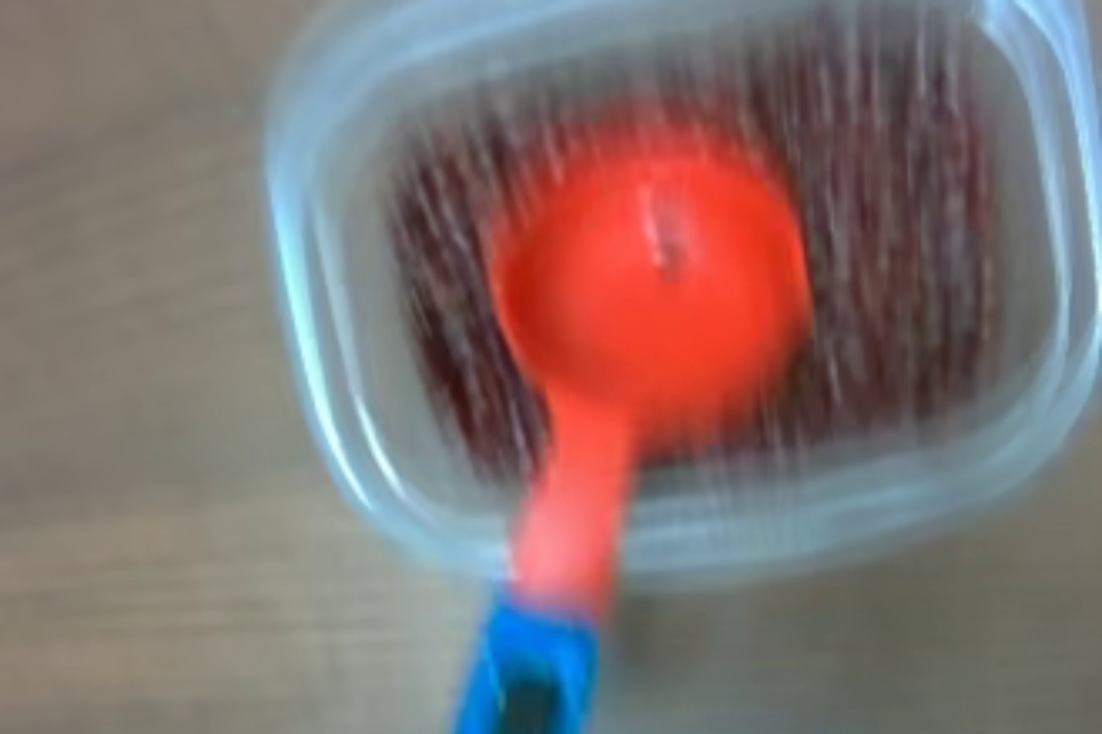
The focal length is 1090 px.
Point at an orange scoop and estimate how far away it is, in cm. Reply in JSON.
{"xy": [648, 259], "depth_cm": 22.8}
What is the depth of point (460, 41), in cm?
21.5
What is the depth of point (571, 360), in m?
0.223
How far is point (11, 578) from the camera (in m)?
0.322
